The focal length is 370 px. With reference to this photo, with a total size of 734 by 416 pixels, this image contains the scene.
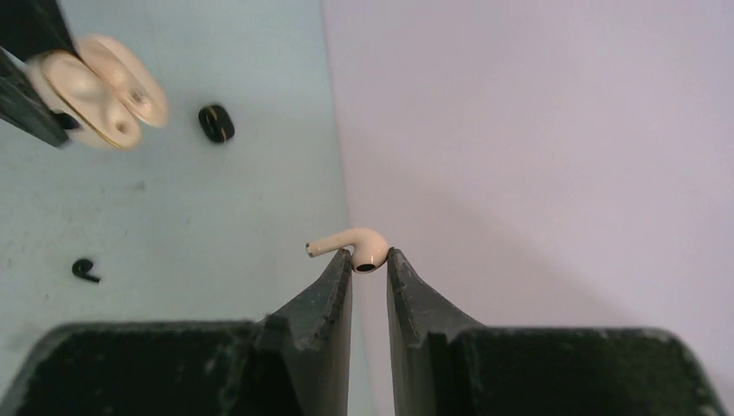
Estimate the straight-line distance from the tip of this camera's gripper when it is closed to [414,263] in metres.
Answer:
0.61

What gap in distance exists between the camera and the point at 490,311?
2.232ft

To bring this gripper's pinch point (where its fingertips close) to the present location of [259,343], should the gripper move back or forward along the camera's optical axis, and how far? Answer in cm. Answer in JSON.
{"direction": "back", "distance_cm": 11.1}

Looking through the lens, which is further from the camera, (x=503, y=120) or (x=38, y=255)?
(x=503, y=120)

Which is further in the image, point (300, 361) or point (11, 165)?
point (11, 165)

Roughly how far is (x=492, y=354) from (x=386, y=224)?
0.74 m

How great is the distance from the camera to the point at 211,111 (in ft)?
1.64

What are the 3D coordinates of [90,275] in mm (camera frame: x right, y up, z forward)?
(-283, -67, 373)

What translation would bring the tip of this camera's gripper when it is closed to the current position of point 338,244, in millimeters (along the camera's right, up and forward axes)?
(-11, 4, -7)

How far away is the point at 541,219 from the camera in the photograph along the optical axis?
625mm

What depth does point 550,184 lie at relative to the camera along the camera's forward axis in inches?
24.16

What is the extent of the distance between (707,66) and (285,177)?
0.64 metres

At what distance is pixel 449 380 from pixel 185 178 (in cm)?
50.6

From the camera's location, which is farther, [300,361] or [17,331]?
[17,331]

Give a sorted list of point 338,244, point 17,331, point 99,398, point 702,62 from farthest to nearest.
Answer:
point 702,62, point 17,331, point 338,244, point 99,398

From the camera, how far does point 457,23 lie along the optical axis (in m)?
0.67

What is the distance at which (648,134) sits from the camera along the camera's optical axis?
1.783ft

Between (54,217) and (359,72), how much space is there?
583mm

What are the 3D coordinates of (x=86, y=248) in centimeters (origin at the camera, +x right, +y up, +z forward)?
(-28.6, -4.0, 37.3)

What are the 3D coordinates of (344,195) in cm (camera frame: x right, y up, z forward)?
(-5.5, 2.8, 81.2)

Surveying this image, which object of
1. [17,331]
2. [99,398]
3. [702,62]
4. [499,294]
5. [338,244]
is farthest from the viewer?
[499,294]

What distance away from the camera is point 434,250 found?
72.5cm

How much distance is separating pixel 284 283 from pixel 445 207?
1.061ft

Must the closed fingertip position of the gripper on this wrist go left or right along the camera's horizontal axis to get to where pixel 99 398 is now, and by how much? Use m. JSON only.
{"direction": "left", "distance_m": 0.022}

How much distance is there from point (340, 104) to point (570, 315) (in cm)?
59.4

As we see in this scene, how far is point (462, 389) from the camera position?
36 mm

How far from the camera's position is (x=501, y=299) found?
0.67 m
